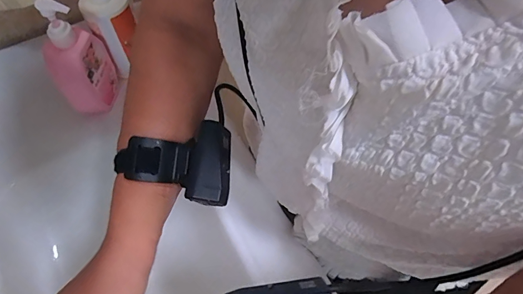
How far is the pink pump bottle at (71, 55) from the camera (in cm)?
49.1
